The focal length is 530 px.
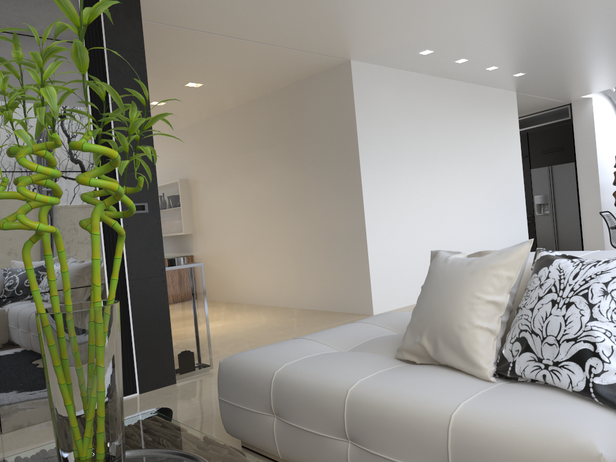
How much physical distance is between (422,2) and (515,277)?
3.32m

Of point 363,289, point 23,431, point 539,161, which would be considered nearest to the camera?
point 23,431

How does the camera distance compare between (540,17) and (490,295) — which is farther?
(540,17)

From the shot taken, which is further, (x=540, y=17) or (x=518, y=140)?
(x=518, y=140)

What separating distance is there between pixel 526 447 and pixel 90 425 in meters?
1.16

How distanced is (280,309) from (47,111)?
4.26m

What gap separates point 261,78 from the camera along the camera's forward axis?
645 cm

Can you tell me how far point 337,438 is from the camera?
80.9 inches

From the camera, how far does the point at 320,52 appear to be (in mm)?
5650

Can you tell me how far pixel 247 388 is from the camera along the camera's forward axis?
2487 mm

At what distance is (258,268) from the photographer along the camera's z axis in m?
7.65

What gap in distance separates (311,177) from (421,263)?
175 cm

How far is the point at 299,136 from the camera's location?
6.77 metres

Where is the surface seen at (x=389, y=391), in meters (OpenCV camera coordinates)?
(0.29, 0.58, 1.93)

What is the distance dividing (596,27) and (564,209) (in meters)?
5.27

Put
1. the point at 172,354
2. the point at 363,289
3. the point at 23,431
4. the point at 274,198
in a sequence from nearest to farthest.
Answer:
1. the point at 23,431
2. the point at 172,354
3. the point at 363,289
4. the point at 274,198

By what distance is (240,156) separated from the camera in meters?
7.77

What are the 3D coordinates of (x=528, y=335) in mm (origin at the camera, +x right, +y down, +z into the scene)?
(759, 361, 1837)

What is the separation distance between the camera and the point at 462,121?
7483mm

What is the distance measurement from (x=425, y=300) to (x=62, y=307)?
140cm

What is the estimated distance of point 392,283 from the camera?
6.31 meters

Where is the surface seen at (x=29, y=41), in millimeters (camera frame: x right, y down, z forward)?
(-1794, -1221, 3433)

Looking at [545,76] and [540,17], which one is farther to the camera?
[545,76]
